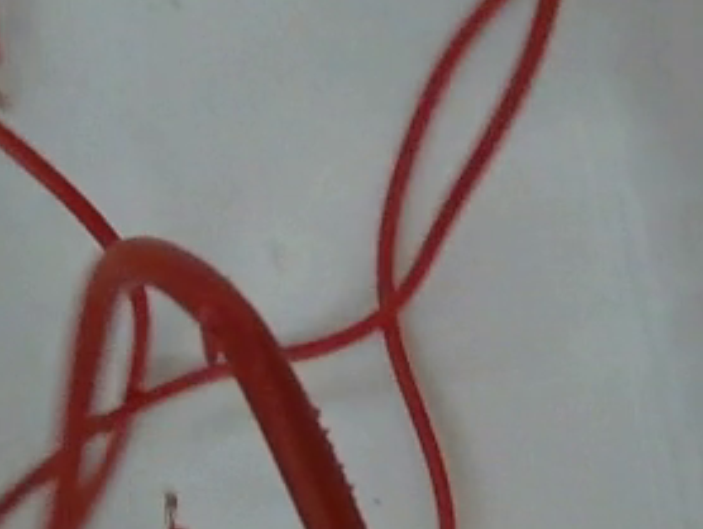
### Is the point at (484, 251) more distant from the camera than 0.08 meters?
Yep

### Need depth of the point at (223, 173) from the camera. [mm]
Roughly 184 millimeters

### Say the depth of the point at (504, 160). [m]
Roughly 0.176 meters

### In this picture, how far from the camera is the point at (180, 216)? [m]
Roughly 0.185 meters

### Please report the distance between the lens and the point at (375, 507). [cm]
Roughly 17.9 centimeters

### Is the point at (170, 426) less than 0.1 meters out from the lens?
Nope

